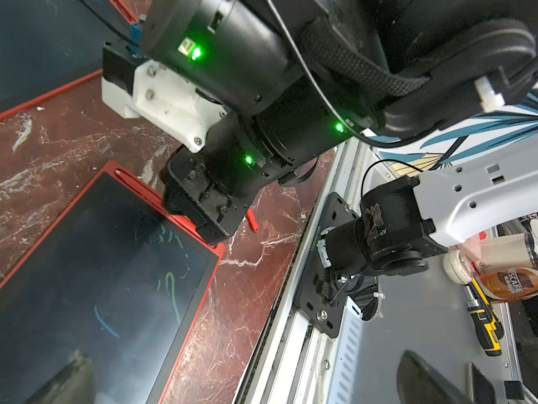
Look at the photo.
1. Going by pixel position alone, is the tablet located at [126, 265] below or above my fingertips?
above
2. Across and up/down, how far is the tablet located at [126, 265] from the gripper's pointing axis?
left 103 mm, then down 86 mm
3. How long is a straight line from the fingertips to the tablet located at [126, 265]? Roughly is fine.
200 mm
